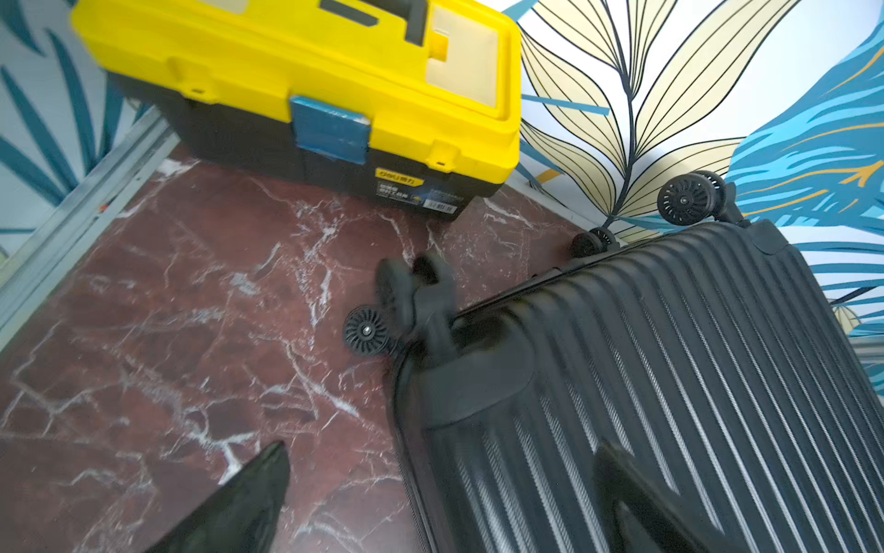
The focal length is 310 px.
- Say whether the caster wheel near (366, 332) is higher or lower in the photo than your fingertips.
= higher
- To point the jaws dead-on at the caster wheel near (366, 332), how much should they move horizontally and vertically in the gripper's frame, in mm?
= 89 to the left, 136 down
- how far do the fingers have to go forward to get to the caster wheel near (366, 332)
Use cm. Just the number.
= 23.8
